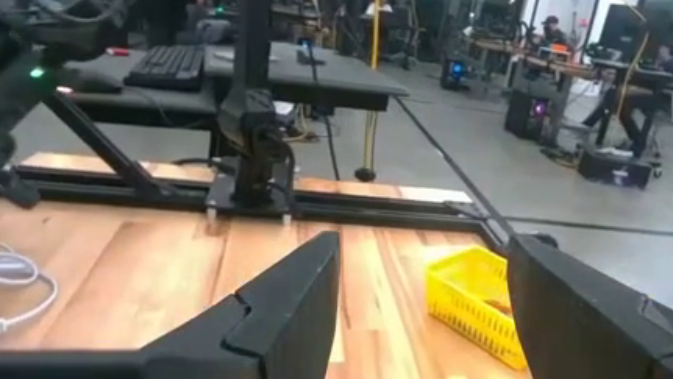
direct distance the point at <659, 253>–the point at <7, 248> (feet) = 10.7
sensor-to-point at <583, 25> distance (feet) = 16.9
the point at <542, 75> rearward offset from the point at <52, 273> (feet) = 14.4
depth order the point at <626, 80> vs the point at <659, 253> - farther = point at <626, 80>
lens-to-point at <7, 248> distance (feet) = 2.0
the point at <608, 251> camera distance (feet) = 9.2
